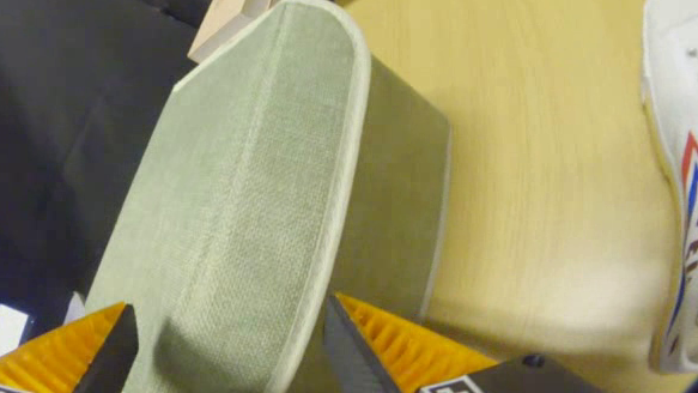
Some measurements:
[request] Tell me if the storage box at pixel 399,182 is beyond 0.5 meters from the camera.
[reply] No.
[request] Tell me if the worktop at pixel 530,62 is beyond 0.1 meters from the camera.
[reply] Yes.
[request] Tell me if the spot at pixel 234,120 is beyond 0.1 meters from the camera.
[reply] Yes.
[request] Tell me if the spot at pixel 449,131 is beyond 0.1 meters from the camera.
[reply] Yes.
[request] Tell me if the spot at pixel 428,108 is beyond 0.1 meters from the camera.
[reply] Yes.
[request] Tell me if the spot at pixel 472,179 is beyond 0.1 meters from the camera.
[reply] Yes.
